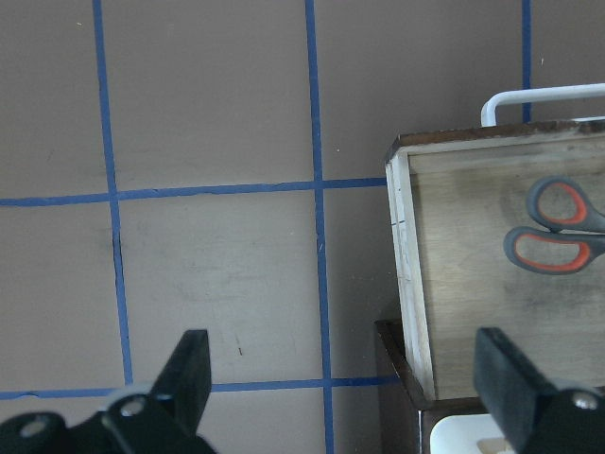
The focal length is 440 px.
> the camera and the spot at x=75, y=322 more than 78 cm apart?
No.
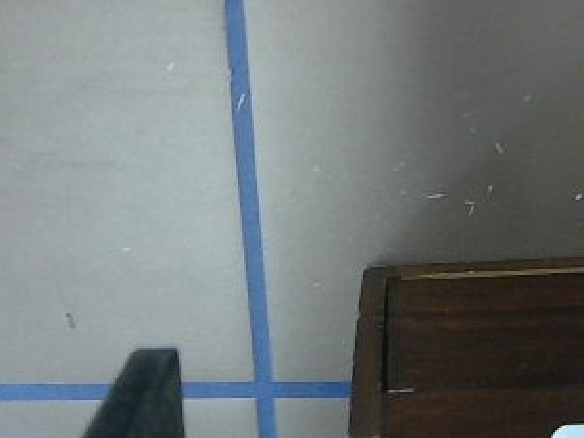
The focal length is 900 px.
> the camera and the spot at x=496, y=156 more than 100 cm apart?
No.
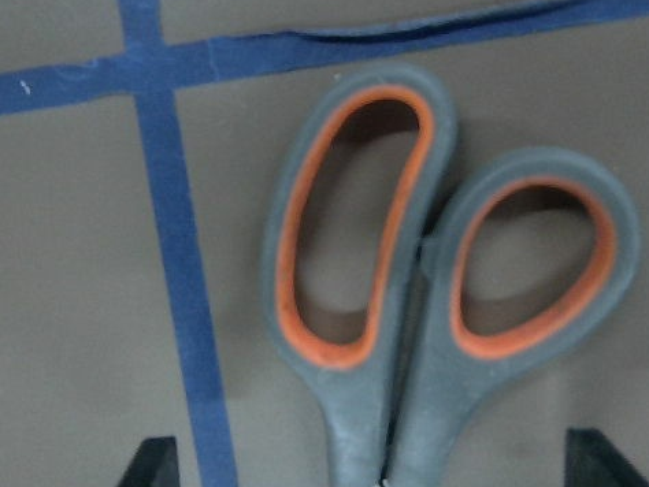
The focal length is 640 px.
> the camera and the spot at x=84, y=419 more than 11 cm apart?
Yes.
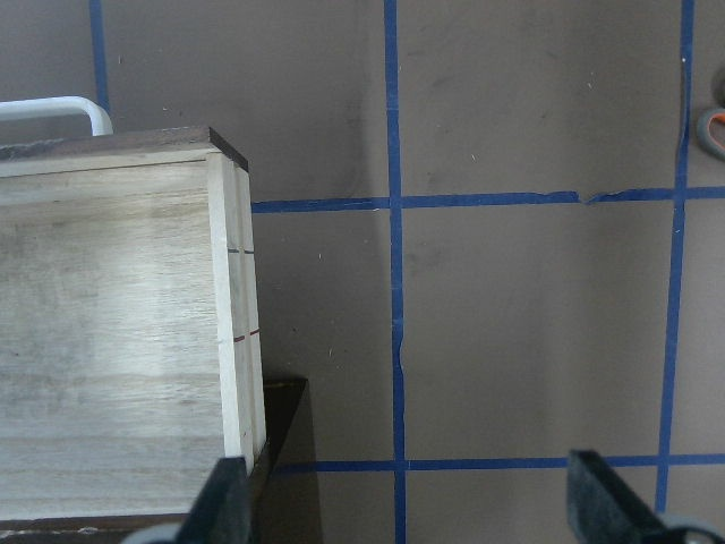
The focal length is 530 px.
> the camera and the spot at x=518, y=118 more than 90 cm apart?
No.
